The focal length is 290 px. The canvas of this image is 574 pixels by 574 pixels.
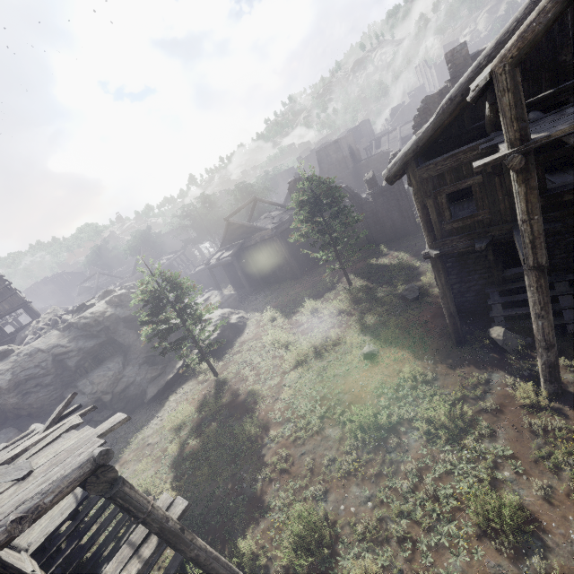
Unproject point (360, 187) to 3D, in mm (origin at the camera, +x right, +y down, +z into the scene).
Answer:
(11529, -15442, 44719)

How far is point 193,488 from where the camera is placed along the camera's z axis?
11.0 metres

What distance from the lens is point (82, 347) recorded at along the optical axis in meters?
19.4

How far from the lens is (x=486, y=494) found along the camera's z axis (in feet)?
22.4

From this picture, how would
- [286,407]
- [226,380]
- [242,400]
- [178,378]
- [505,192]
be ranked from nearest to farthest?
[505,192] → [286,407] → [242,400] → [226,380] → [178,378]

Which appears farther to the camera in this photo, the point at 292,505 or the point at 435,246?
the point at 435,246

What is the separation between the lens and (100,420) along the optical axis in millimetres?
17609

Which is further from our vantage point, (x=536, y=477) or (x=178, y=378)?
(x=178, y=378)

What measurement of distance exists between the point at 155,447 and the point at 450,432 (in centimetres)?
1316

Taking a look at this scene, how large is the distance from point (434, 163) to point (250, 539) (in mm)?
12683

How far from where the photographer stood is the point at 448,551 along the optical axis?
644cm

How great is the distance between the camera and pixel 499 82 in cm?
569

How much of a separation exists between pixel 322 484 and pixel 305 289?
15.7m

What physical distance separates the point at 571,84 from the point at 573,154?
362 cm

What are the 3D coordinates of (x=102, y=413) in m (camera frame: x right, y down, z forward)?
(-11.42, 7.81, 17.78)

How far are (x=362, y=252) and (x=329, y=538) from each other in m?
22.1

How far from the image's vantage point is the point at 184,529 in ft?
21.8

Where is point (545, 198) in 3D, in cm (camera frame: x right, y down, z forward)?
(735, -251, 816)

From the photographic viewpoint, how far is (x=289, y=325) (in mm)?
20031

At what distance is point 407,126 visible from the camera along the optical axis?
4972cm

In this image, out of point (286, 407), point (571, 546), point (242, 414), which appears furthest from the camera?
point (242, 414)

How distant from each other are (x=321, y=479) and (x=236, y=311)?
663 inches

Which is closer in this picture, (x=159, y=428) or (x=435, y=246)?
(x=435, y=246)
